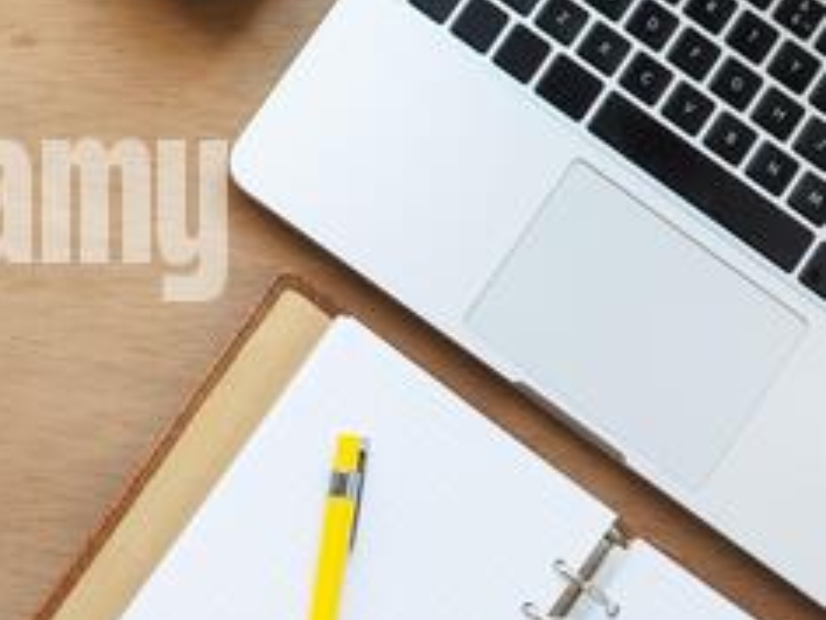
Input: Find the depth of the notebook cover at (159, 506). Tell me briefly.
Output: Somewhere near 1.28 m.
Input: From the camera, how far is the laptop key at (705, 183)? Tell me briefly.
Output: 1.29 m, roughly.
Input: the depth at the yellow pencil at (330, 583)? Tell me briefly.
Output: The camera is 1.26 m from the yellow pencil at (330, 583).
Input: From where this photo was taken, how far away is the ruled notebook page at (397, 586)? Tell me briefly.
Output: Looks like 1.27 m.
Input: I'd like the distance from the camera to the point at (334, 320). Tell me briefly.
Output: Roughly 1.29 m.
Input: Estimate how far from the lens the point at (246, 57) is. Tell me briefly.
Output: I'd say 1.31 m.
Input: Tell me if the point at (589, 89) is nearer to the camera than 0.6 m.
Output: No.
